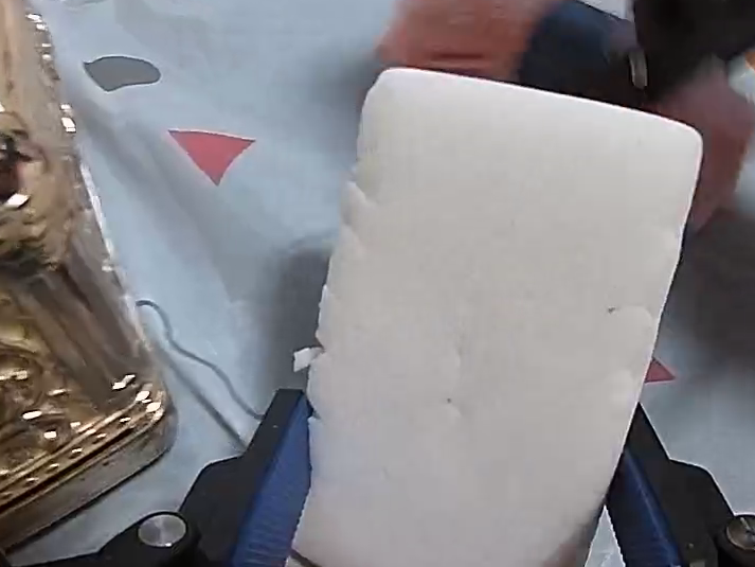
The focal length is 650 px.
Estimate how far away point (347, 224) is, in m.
0.115
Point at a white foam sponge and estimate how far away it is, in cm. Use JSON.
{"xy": [511, 331], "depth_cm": 10.4}
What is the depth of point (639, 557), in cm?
8.5
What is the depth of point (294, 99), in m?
0.212
